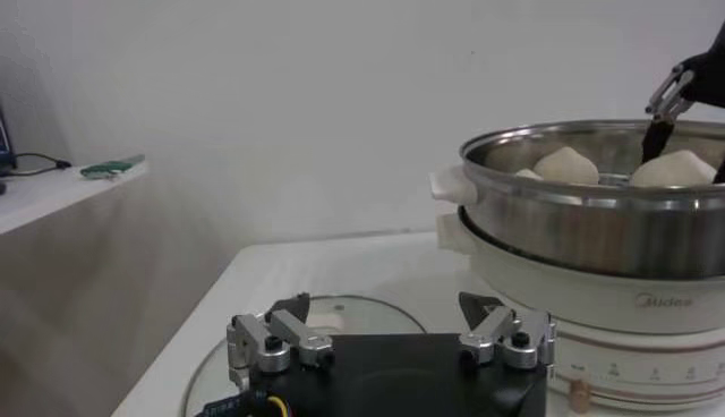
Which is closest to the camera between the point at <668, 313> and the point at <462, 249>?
the point at <668, 313>

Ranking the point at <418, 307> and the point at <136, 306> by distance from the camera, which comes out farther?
the point at <136, 306>

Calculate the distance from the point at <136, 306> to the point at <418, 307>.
around 0.704 m

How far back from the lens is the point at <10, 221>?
around 0.408 m

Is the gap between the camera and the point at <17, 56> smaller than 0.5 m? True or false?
false

